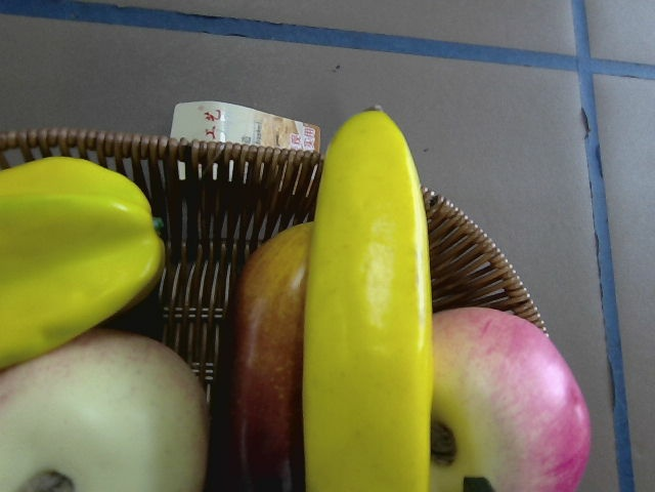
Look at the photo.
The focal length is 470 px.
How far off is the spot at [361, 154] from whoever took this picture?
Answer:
15.6 centimeters.
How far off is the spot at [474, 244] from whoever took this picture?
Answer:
21.1 centimeters.
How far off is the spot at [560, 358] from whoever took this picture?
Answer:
17.0 centimeters.
